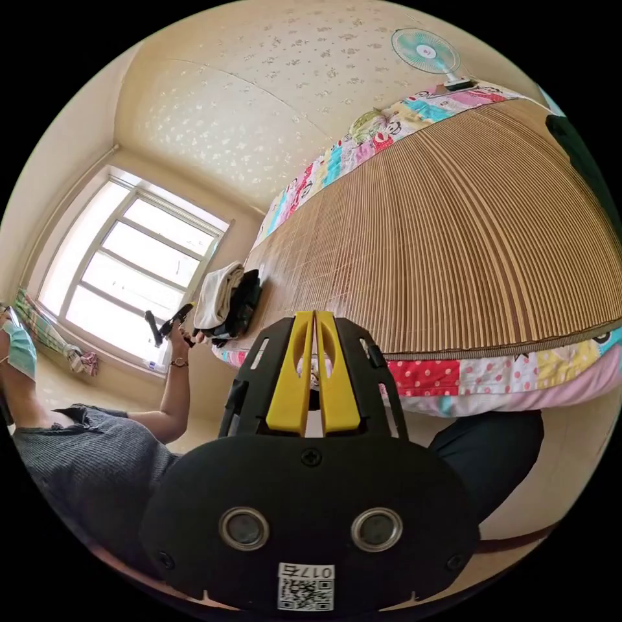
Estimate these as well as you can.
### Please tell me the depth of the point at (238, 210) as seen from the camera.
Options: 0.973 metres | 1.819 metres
1.819 metres

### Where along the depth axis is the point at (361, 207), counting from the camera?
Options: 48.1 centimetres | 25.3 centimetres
48.1 centimetres

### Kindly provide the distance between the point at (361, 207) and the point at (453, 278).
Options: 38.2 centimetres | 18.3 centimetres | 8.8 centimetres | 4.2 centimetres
38.2 centimetres

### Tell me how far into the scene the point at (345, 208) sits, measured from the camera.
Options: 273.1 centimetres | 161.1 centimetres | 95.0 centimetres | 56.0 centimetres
56.0 centimetres

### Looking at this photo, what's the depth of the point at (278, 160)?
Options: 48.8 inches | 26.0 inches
48.8 inches

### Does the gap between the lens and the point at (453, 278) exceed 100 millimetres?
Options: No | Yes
Yes

